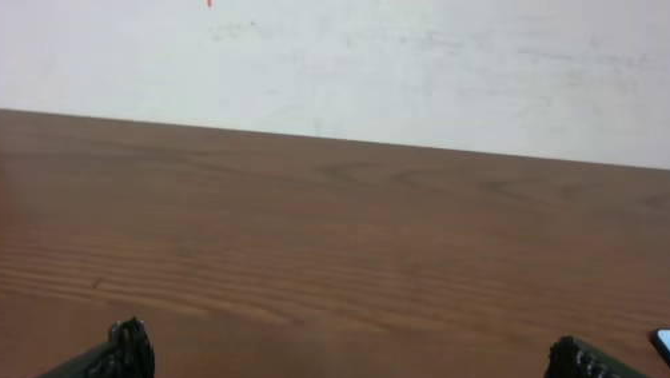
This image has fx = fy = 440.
<question>what depth is the point at (x=328, y=94) at
In centimeters, please.</question>
<answer>58 cm</answer>
<question>For this image, determine the depth of the point at (x=610, y=350). In centimeters, please.</question>
<answer>31 cm</answer>
<question>How far apart, point to point, are the point at (x=118, y=253) and the point at (x=48, y=190), in centimeters?</question>
<answer>15 cm</answer>
<question>So how far is the point at (x=10, y=12) from the point at (x=610, y=350), in centimeters?</question>
<answer>76 cm</answer>
<question>What's the distance to the point at (x=48, y=190) from the camera position, in centimeters?</question>
<answer>46 cm</answer>
<question>Which is farther out, the point at (x=10, y=12) or the point at (x=597, y=259)?</question>
<answer>the point at (x=10, y=12)</answer>
